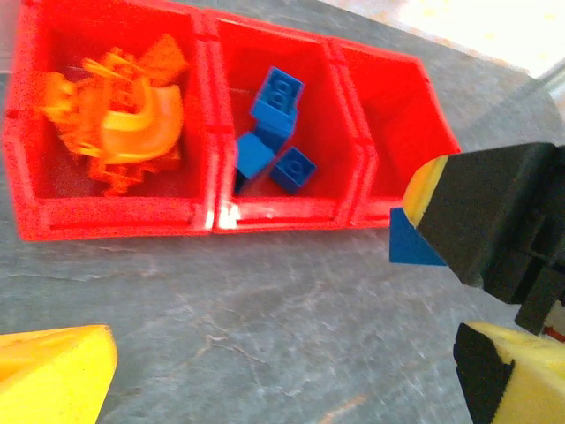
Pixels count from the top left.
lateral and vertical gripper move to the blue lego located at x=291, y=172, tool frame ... right by 0.8 centimeters, down by 3.3 centimeters
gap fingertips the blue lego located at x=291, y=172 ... 23.6 centimeters
